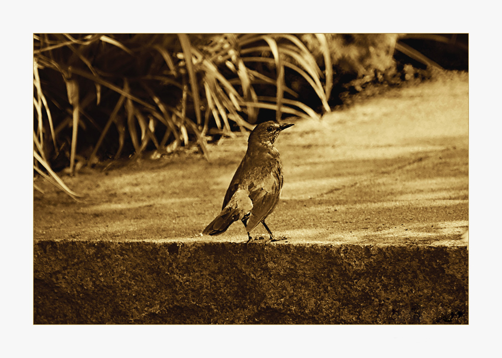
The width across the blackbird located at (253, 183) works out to 3.1 in.
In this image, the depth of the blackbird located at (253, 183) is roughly 42.1 in.
